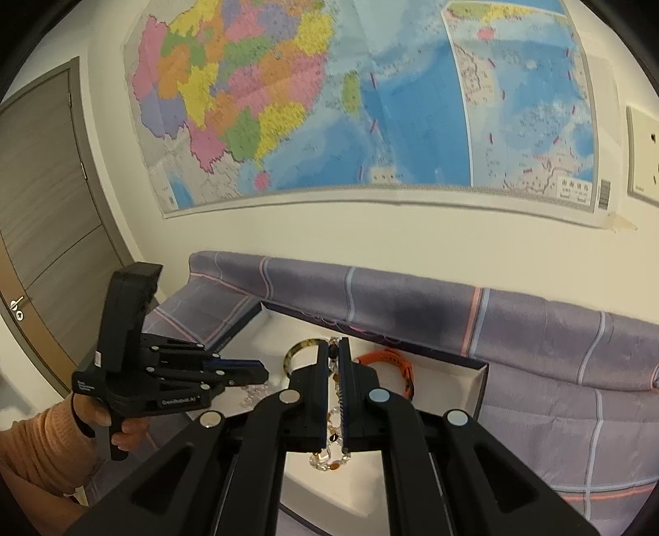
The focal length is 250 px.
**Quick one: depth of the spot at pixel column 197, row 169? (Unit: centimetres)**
Around 40.8 cm.

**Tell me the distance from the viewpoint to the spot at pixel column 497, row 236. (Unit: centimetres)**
Around 21.1 cm.

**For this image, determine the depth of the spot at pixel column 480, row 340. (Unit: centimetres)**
Around 26.0 cm.

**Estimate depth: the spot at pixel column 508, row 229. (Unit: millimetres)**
Around 199 mm.

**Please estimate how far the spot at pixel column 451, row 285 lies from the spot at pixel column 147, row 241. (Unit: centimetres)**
Around 118.9 cm.

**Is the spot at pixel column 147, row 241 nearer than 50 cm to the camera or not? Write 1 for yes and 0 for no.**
0

